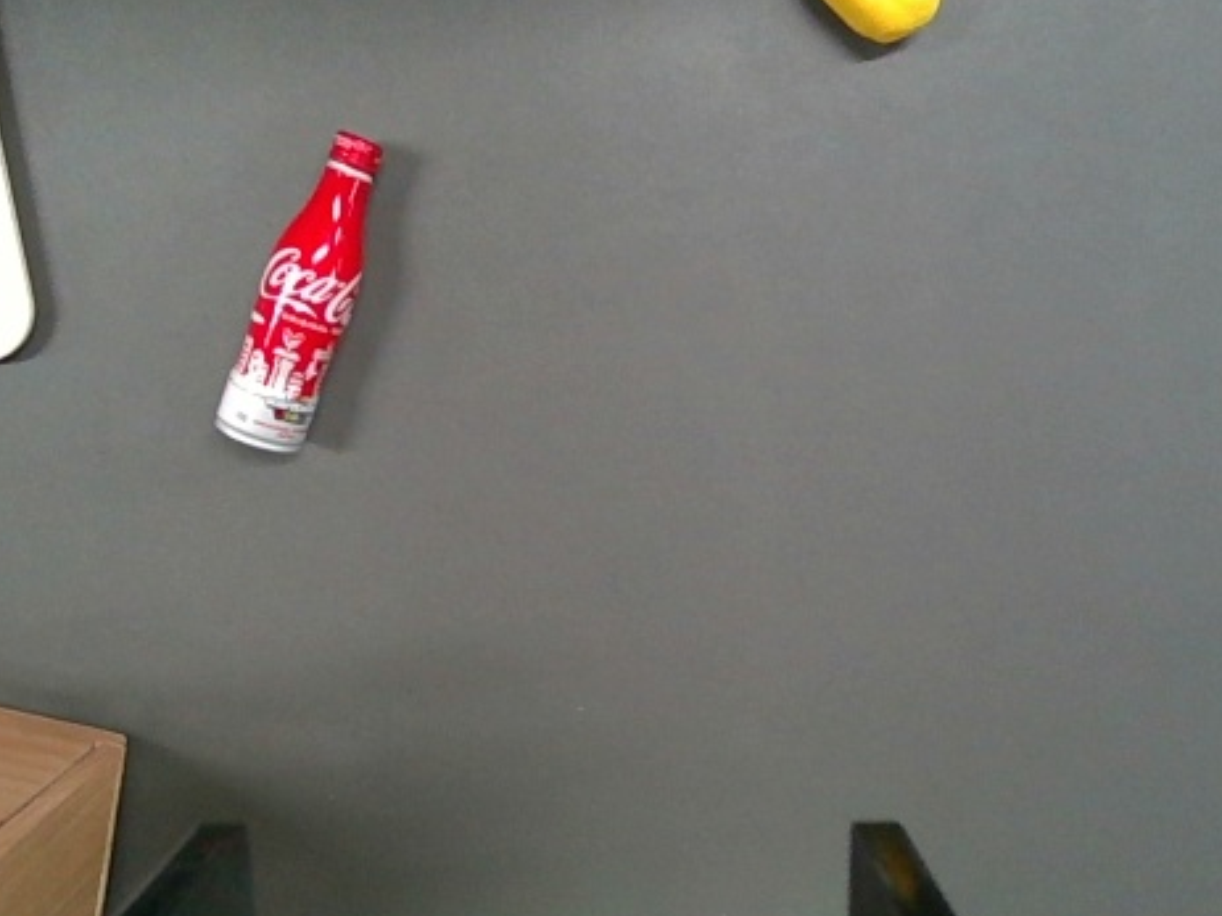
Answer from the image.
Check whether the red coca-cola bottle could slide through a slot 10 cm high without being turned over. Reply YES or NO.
YES
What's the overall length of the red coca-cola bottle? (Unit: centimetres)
18.8 cm
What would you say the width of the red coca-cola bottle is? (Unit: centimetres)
5.2 cm
